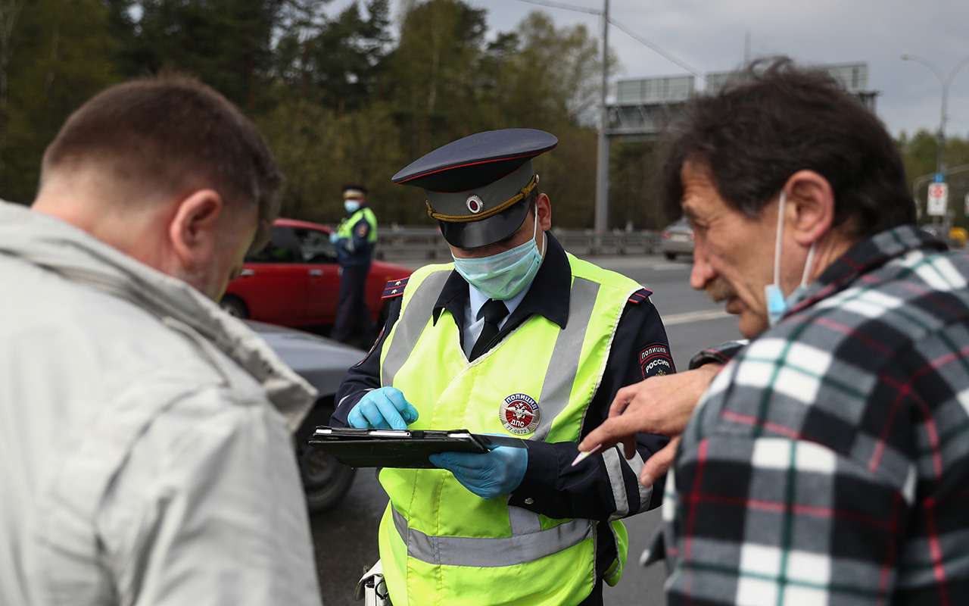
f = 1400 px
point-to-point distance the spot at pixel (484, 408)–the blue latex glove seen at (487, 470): 0.12 m.
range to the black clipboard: 2.04 m.
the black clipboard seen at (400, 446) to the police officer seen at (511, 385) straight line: 0.23 m.
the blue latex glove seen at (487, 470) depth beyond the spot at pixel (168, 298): 0.58 m.
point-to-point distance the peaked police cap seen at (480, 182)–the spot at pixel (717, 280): 0.75 m.
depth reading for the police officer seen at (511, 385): 2.17 m.
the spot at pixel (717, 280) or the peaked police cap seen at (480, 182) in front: The spot at pixel (717, 280).
